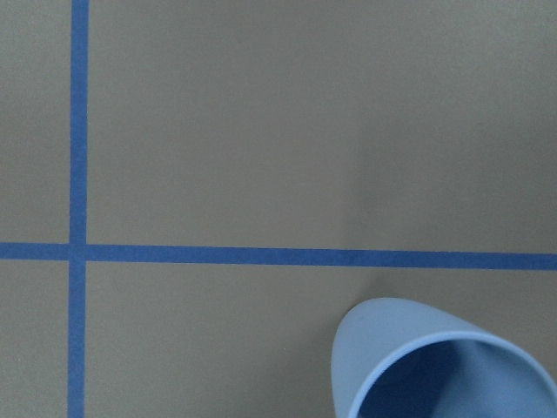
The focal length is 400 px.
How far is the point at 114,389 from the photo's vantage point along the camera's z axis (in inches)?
9.55

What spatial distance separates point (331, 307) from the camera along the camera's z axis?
0.796 ft

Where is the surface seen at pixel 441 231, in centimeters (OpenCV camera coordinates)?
(9.7, 1.2, 24.2)

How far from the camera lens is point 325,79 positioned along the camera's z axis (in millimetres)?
239

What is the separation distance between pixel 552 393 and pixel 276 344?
0.14 metres

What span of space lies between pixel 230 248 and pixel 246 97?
90 mm

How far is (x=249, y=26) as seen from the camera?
0.24m

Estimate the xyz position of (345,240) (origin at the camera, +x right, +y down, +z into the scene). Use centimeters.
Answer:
(3.9, 1.8, 24.1)

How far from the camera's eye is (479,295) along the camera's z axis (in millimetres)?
243

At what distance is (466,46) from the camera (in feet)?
0.79

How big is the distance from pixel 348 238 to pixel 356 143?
0.186 ft

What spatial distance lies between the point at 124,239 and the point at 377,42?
190 mm

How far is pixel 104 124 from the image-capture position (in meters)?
0.24

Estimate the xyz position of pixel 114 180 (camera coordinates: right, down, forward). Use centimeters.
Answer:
(-9.7, -1.8, 24.0)

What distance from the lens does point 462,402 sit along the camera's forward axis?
0.20 m

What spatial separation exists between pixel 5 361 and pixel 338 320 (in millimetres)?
202

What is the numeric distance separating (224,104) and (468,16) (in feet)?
0.50

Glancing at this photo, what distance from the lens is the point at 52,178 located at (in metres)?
0.24
